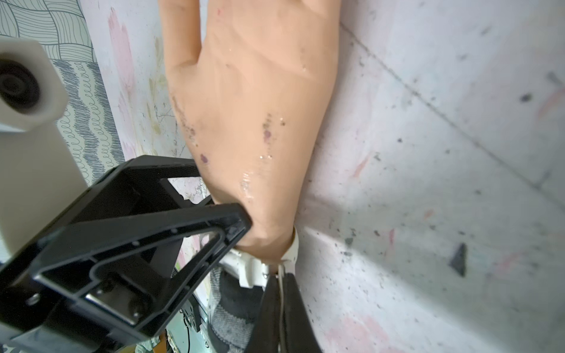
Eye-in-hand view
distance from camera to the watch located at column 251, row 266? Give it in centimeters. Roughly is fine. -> Approx. 11 centimeters
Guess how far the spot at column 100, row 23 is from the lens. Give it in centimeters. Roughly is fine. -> Approx. 34 centimeters
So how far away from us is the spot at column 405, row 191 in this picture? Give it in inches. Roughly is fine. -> Approx. 3 inches
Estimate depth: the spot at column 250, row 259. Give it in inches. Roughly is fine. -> Approx. 4 inches
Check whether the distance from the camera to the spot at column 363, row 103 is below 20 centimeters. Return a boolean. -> True
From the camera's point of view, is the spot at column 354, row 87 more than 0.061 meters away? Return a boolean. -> True
